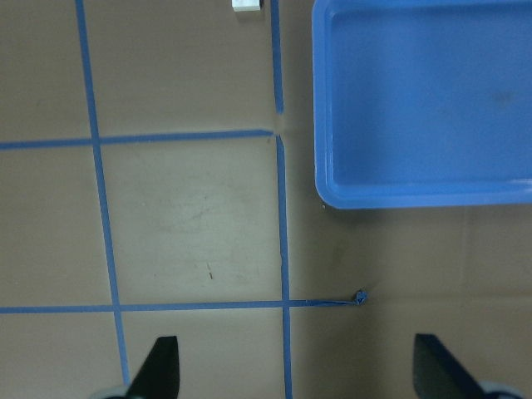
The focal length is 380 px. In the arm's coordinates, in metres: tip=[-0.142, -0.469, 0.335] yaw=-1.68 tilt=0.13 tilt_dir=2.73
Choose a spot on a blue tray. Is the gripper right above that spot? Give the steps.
Blue tray: pixel (424, 81)
Going straight down, the gripper lands at: (288, 183)
Error right in the image ≈ 0.164 m
Error up in the image ≈ 0.127 m
Image right, in the arm's axes = (cos(yaw), sin(yaw)) = (cos(-1.68), sin(-1.68)) = (-0.109, -0.994)
Image up, in the arm's axes = (-sin(yaw), cos(yaw)) = (0.994, -0.109)
Move = error right × image right + error up × image up = 0.164 × (-0.109, -0.994) + 0.127 × (0.994, -0.109) = (0.108, -0.177) m
Target = tip + move = (-0.142, -0.469) + (0.108, -0.177) = (-0.034, -0.646) m
Length of the move = √(0.108² + (-0.177)²) = 0.207 m
Lined up (within 0.02 m)? 0.207 ≥ 0.02, so no
